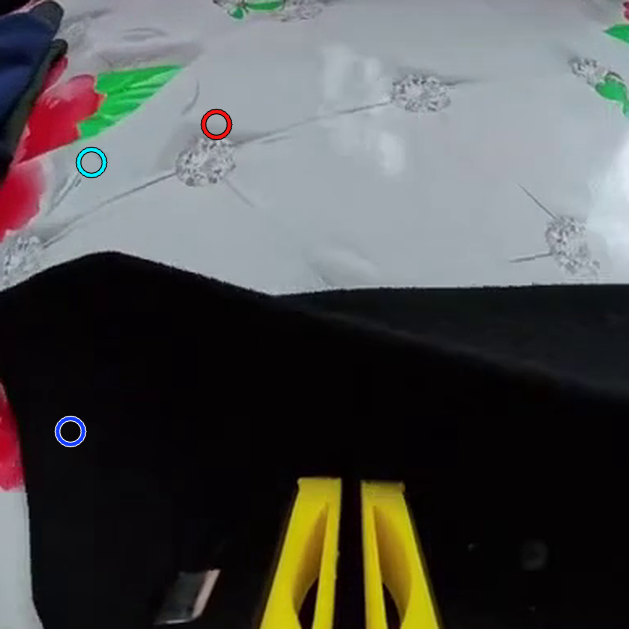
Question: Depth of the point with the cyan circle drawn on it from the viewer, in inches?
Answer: Roughly 11.1 inches.

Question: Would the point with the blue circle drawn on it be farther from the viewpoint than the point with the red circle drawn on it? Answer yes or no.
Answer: No

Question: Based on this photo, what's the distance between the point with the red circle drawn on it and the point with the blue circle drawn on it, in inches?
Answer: approx 7.6 inches

